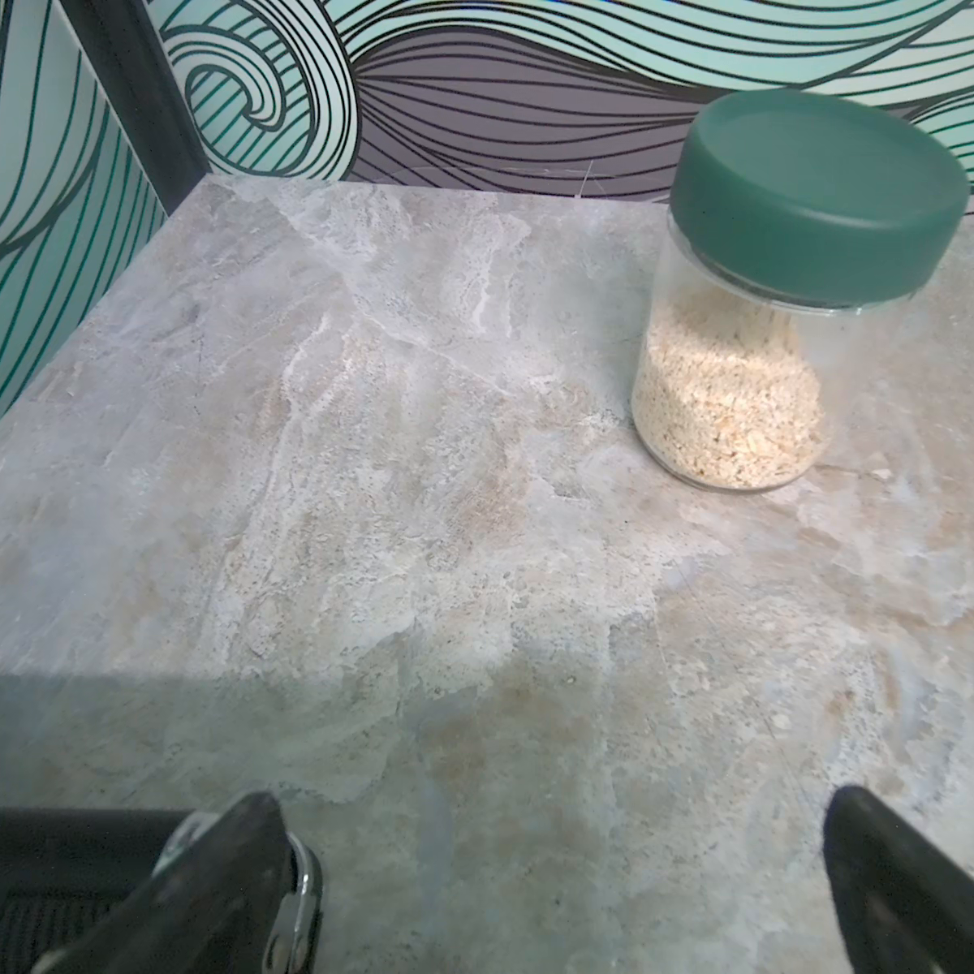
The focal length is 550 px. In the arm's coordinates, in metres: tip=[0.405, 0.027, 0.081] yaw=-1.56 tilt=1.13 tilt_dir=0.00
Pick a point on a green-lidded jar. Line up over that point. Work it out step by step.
Green-lidded jar: at (756, 337)
Going straight down, the gripper lands at: (548, 861)
Error right in the image ≈ 0.063 m
Error up in the image ≈ 0.123 m
Image right, in the arm's axes = (cos(yaw), sin(yaw)) = (cos(-1.56), sin(-1.56)) = (0.011, -1.000)
Image up, in the arm's axes = (-sin(yaw), cos(yaw)) = (1.000, 0.011)
Move = error right × image right + error up × image up = 0.063 × (0.011, -1.000) + 0.123 × (1.000, 0.011) = (0.124, -0.062) m
New position = tip + move = (0.405, 0.027) + (0.124, -0.062) = (0.529, -0.035) m
Distance to move = √(0.124² + (-0.062)²) = 0.139 m
Lined up before moving (within 0.02 m)? 0.139 ≥ 0.02, so no
